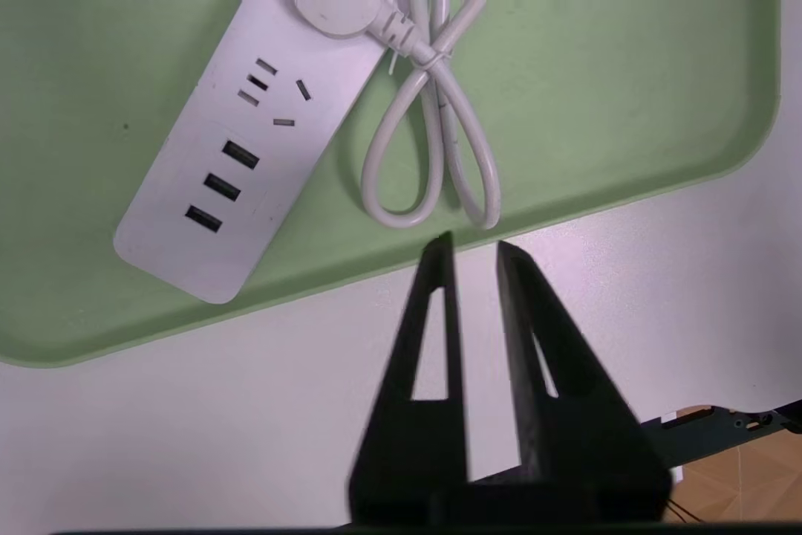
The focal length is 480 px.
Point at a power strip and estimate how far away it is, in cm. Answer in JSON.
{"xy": [285, 76], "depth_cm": 17.3}
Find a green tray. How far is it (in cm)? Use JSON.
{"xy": [621, 88], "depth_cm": 22.7}
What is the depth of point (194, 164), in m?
0.18
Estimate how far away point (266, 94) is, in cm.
17.5
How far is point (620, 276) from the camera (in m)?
0.26
